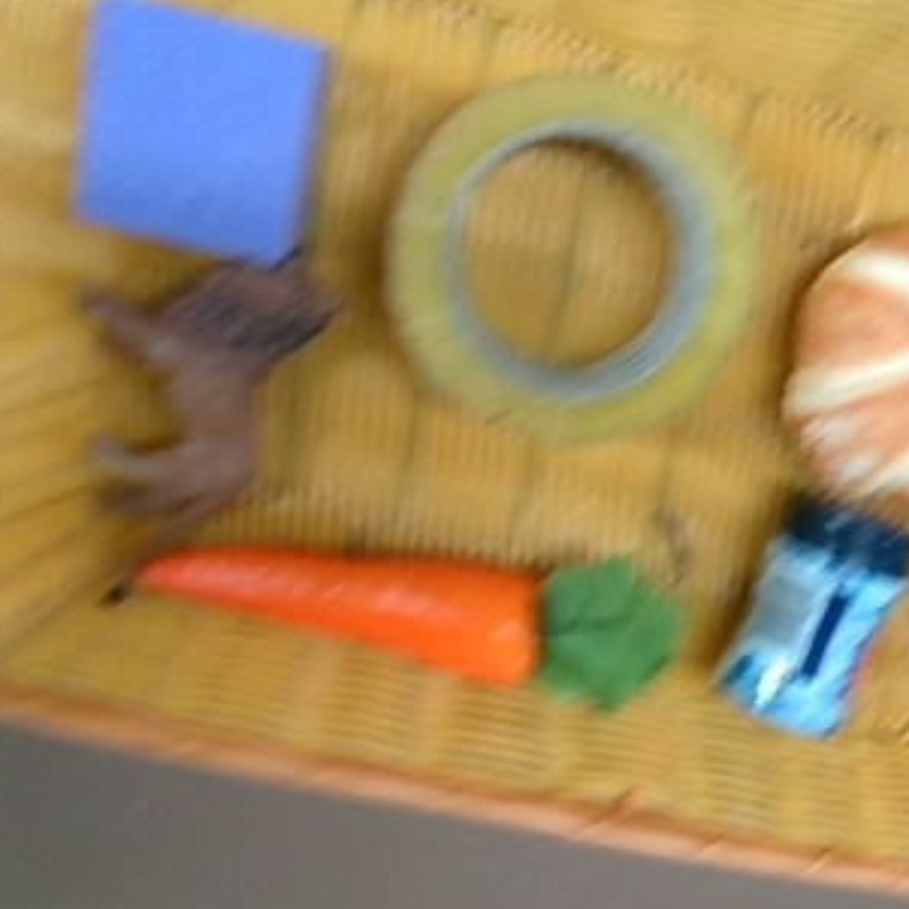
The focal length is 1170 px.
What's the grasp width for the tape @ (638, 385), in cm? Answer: 11.1 centimeters
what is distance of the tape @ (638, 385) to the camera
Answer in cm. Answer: 36.6 centimeters
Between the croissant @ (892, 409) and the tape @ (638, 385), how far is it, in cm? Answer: 8.1 centimeters
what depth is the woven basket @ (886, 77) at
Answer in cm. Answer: 35.7 centimeters
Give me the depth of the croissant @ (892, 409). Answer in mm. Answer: 369 millimeters
